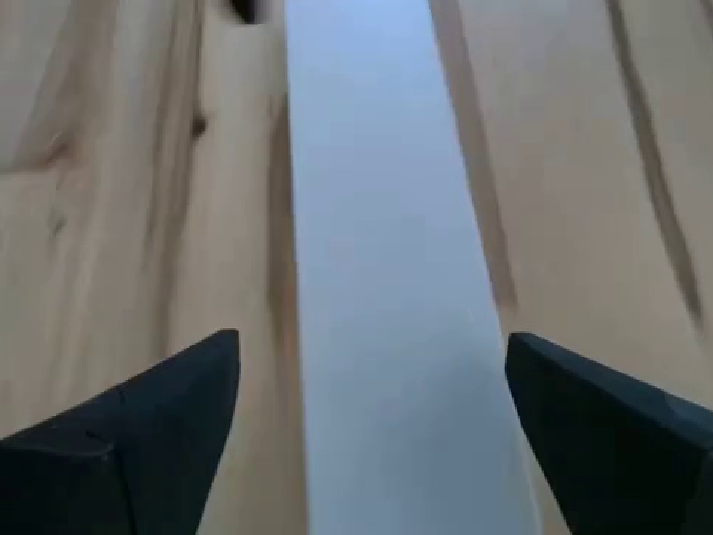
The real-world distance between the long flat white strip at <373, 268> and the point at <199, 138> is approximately 80mm.
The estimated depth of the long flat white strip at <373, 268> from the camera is 146mm.
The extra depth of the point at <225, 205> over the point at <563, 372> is 70mm.
